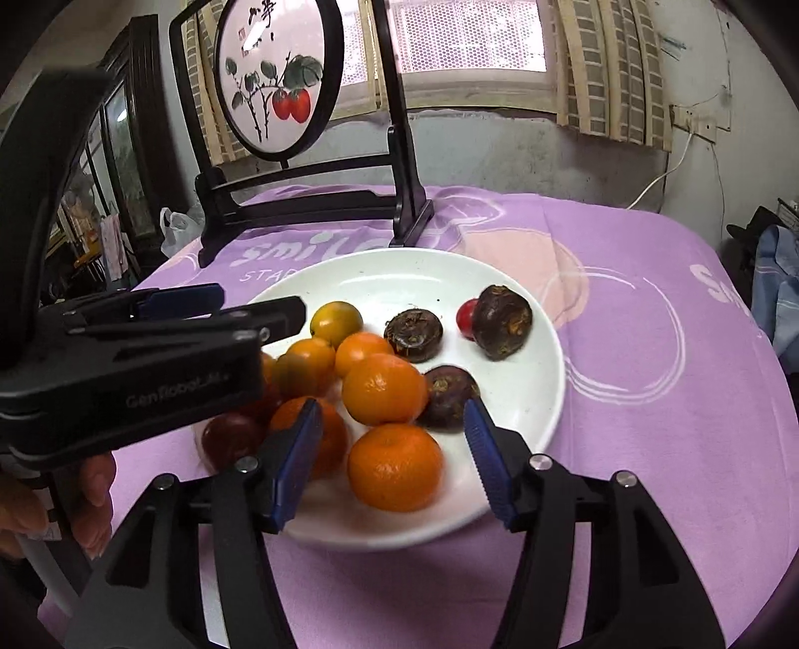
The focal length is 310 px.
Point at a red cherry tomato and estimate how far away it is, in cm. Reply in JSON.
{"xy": [467, 309], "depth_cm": 21.6}
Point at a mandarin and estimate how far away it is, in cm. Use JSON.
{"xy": [395, 465], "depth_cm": 12.3}
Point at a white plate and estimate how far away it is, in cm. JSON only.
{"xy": [523, 388], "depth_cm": 17.9}
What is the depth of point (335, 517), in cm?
12.9
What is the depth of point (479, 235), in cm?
32.5
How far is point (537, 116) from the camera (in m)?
0.65
